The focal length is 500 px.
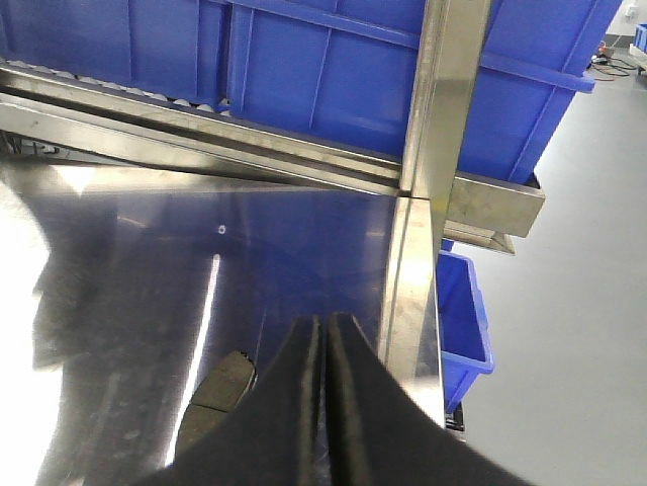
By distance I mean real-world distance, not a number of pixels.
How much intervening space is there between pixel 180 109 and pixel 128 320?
1.114 ft

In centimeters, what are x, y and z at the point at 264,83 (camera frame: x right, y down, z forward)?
(-7.8, -19.3, 67.2)

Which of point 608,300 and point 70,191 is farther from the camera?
point 608,300

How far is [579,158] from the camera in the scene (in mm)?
2644

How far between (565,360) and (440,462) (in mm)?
1668

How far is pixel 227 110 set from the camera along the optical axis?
0.705 meters

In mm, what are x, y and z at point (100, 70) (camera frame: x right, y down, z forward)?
(-336, -237, 762)

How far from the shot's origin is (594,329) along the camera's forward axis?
1.618 m

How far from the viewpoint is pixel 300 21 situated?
0.619m

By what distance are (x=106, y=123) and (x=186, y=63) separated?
0.439 feet

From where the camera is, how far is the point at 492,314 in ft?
5.473

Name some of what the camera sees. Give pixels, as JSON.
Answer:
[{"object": "smaller blue bin", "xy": [464, 324]}]

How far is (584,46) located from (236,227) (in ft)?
1.523

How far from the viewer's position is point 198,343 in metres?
0.393

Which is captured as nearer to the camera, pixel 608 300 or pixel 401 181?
pixel 401 181

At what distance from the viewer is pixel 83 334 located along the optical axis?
38.6cm

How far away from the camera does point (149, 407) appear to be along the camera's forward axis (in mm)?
341

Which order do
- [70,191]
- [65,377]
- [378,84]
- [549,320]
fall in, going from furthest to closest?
[549,320]
[378,84]
[70,191]
[65,377]
